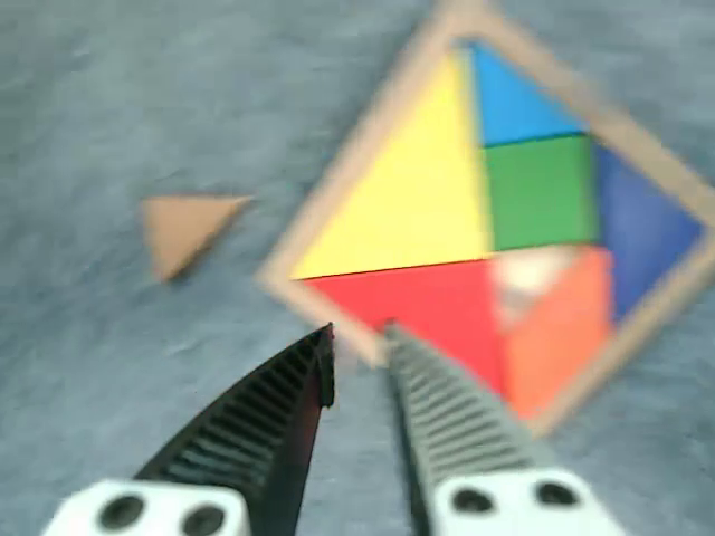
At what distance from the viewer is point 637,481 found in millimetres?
202

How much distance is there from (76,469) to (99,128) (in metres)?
0.14

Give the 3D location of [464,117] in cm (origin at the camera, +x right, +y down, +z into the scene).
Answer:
(3.5, -4.8, 16.2)

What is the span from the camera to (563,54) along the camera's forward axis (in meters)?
0.16

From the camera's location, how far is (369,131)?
166 mm

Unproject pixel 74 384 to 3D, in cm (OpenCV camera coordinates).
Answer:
(-11.5, 4.7, 20.7)

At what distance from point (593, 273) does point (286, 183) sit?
11.1 cm

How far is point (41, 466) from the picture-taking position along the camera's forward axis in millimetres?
220

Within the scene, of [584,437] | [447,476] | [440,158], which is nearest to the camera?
[447,476]

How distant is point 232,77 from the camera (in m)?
0.17

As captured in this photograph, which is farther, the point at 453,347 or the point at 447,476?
the point at 453,347

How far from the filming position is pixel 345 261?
0.18m

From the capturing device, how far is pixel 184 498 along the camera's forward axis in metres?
0.07

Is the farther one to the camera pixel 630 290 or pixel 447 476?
pixel 630 290

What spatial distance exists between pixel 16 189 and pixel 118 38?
2.71 inches

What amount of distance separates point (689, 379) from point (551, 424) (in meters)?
0.05

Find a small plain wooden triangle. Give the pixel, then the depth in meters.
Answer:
(184, 223), 0.178 meters

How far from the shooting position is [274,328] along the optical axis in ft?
0.64
